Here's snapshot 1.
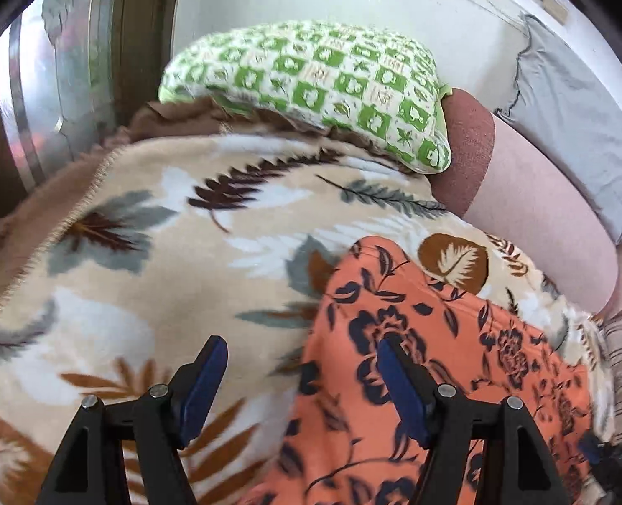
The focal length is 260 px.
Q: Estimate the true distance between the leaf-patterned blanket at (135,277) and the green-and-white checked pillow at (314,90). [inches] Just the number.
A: 12.6
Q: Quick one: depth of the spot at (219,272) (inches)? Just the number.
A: 8.0
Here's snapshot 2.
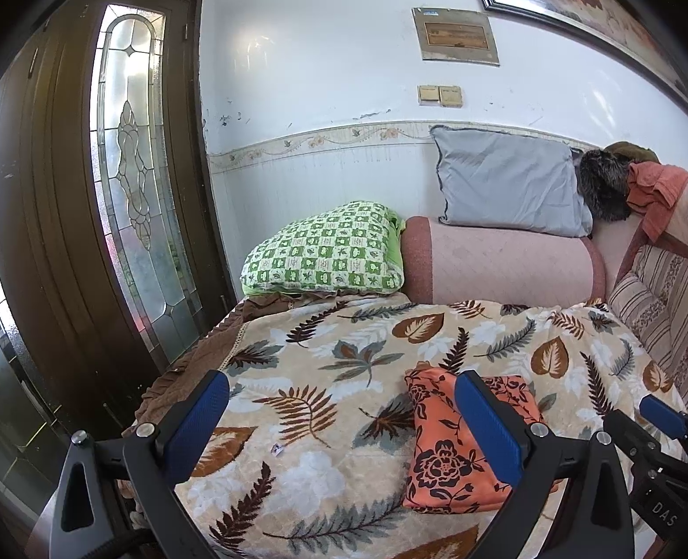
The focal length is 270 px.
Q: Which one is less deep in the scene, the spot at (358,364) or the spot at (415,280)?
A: spot at (358,364)
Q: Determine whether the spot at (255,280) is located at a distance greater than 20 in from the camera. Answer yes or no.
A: Yes.
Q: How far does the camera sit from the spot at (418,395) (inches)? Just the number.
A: 15.4
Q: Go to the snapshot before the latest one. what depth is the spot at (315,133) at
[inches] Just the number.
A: 12.8
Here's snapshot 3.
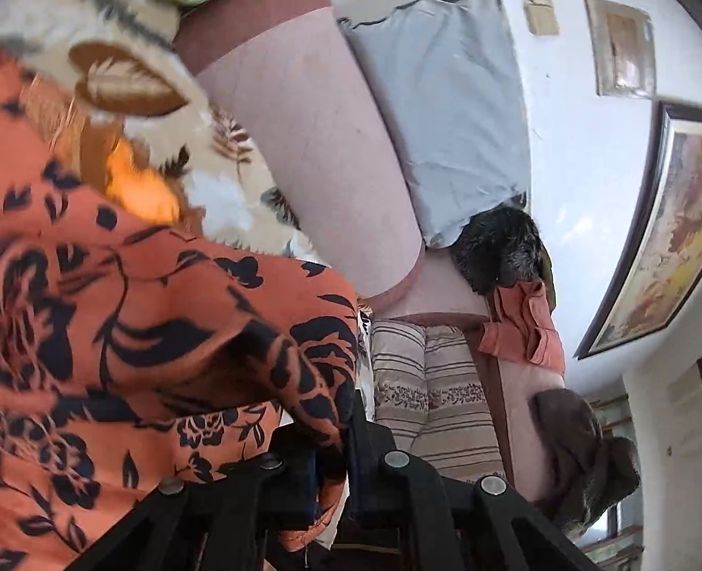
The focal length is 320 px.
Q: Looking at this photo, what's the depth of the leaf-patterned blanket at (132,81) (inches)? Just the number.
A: 8.4
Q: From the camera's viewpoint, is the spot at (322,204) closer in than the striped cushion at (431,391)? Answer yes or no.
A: Yes.
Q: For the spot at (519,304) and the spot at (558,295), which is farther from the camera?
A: spot at (558,295)
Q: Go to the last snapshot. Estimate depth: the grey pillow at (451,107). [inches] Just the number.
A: 22.6
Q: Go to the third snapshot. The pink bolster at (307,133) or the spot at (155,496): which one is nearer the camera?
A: spot at (155,496)
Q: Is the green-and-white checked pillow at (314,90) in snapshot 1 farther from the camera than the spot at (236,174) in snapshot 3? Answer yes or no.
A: No.
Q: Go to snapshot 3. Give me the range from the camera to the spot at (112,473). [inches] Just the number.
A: 4.8
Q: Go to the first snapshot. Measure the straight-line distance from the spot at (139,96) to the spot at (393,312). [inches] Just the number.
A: 36.2
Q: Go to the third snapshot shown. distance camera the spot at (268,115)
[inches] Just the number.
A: 16.5
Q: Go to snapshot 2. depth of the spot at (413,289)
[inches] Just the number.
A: 32.9
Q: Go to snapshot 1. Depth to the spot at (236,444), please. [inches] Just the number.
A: 4.8
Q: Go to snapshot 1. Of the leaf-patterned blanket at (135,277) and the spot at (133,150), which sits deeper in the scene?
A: spot at (133,150)
